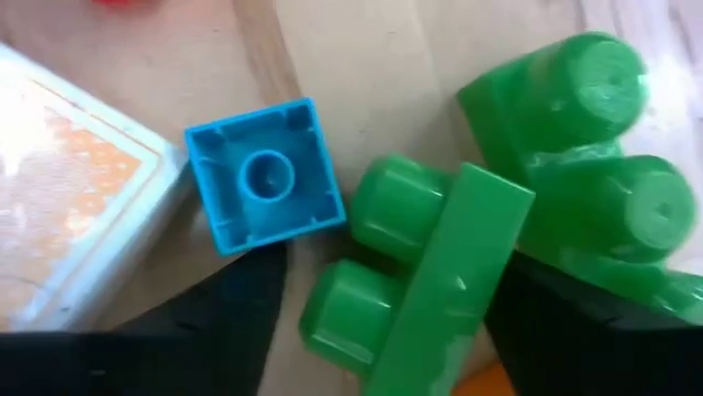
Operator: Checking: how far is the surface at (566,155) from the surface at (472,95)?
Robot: Approximately 1.3 in
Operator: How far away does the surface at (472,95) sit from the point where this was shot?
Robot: Approximately 4.4 in
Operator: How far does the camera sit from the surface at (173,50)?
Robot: Approximately 4.3 in
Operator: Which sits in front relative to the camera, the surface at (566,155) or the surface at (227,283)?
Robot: The surface at (227,283)
